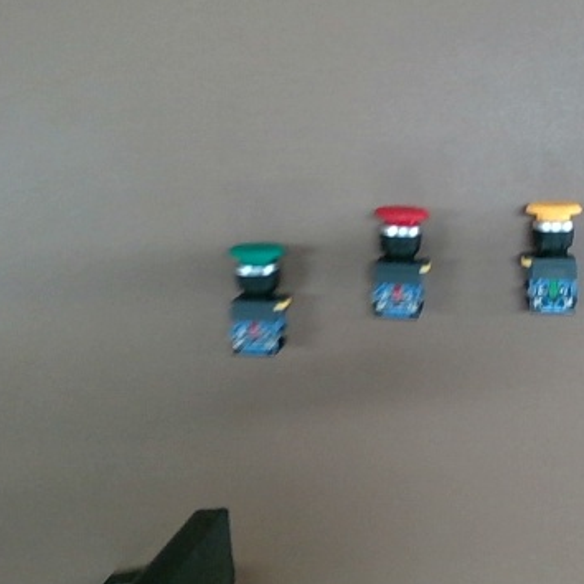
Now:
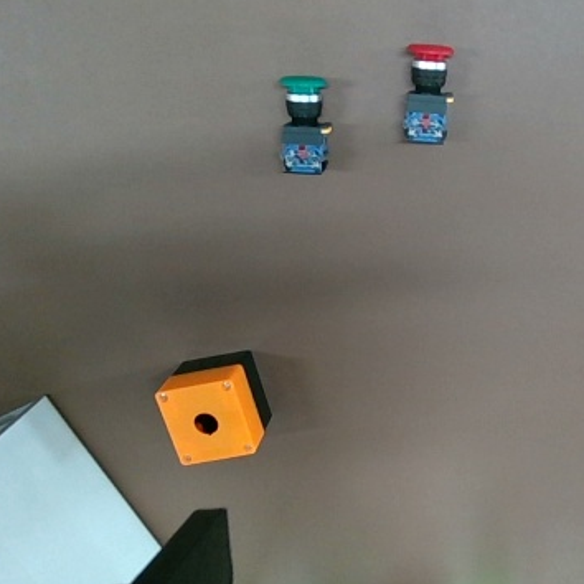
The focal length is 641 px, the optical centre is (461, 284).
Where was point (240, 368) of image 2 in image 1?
out of view
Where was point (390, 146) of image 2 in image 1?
[356, 321]
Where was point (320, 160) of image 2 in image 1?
[276, 338]
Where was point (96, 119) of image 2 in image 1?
[24, 294]
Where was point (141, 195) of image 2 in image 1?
[70, 378]
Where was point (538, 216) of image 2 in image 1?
[534, 397]
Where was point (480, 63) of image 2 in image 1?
[461, 225]
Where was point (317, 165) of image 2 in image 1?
[272, 345]
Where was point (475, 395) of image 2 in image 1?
out of view
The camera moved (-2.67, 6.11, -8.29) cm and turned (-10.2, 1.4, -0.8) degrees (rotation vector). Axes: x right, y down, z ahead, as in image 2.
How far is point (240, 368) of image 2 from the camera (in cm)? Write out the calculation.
Match in image 1: out of view, so can't triangulate
Estimated depth: about 59.7 cm
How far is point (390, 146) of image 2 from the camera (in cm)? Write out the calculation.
Match in image 1: (356, 321)
Lens distortion: small
Without the rotation = (356, 321) rotated by (10.2, -1.4, 0.8) degrees = (339, 205)
Disparity in y = 205 - 146 = 59 px
Pixels from centre = 205 - 284 = -79 px
Depth = (focal length * move down - pixels from centre * move ahead) / disparity = (641 * 6.11 - (-79) * (-8.29)) / 59 = (3916.51 - 654.91) / 59 = 3261.6 / 59 = 55.3 cm
